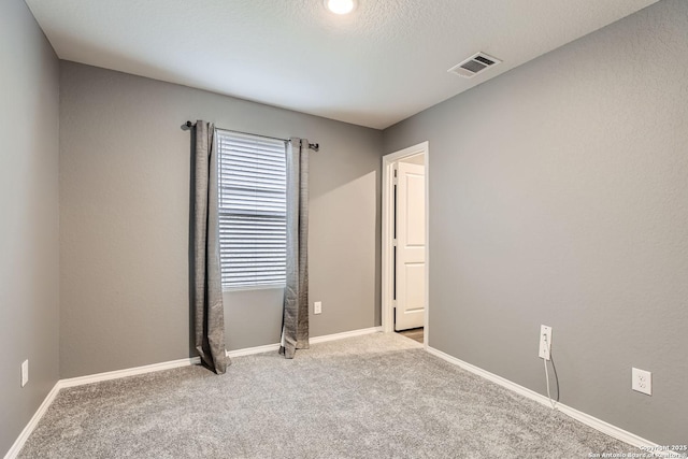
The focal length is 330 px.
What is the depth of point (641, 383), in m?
1.811
